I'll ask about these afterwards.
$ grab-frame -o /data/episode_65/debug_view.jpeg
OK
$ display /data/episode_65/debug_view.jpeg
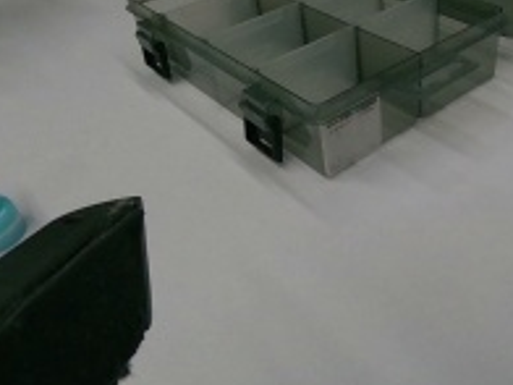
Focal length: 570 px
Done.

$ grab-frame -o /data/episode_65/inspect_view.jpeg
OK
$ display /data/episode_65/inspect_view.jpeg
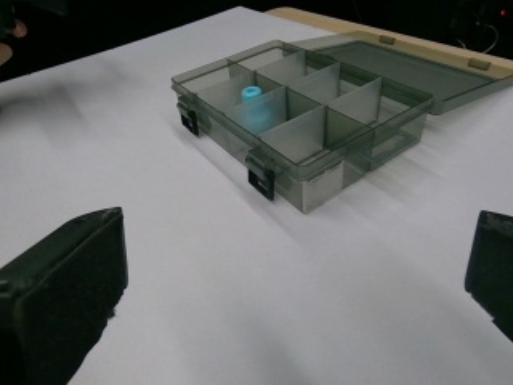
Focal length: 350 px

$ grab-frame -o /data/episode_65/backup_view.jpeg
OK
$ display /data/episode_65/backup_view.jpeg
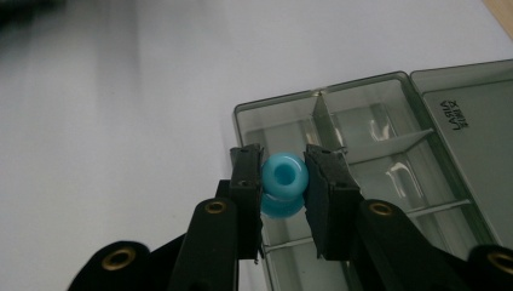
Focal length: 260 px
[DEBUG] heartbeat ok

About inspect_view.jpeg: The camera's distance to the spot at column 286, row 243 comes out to 22 cm.
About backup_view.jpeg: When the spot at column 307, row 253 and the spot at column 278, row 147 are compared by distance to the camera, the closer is the spot at column 307, row 253.
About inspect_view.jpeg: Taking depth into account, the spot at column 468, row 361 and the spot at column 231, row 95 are 27 cm apart.
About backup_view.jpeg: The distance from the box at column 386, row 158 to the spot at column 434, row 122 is 4 cm.
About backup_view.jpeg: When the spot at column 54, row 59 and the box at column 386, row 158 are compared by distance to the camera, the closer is the box at column 386, row 158.
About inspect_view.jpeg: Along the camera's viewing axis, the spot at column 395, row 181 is 25 cm out.
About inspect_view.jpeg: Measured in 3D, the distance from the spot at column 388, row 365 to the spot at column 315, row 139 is 17 cm.
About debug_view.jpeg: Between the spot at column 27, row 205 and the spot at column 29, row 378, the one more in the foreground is the spot at column 29, row 378.
